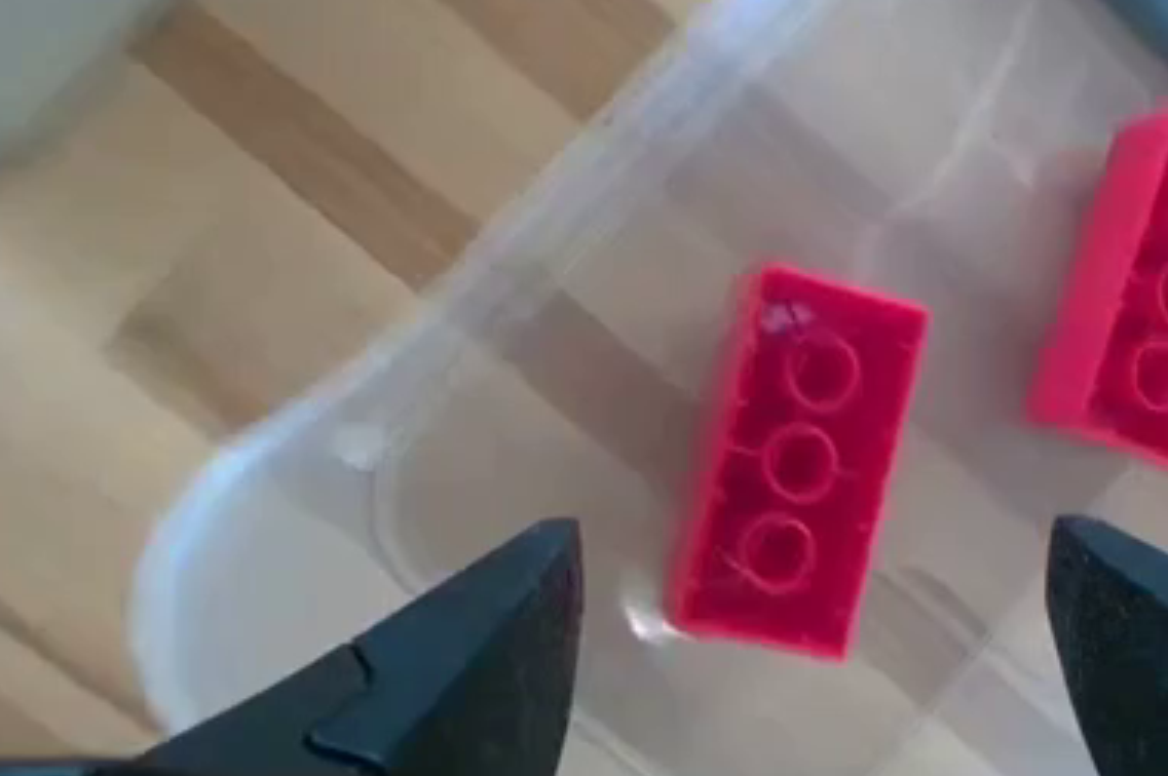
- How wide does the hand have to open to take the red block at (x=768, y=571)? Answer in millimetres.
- About 32mm across.
